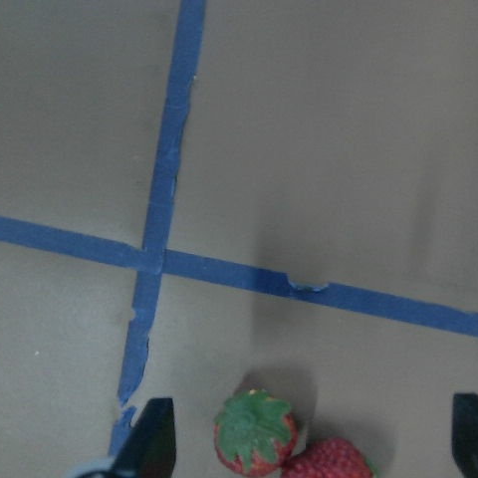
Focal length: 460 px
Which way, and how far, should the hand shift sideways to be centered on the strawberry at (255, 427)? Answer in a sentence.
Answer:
The arm's lateral step to align the jaws with the strawberry at (255, 427) is 1.9 centimetres to the left.
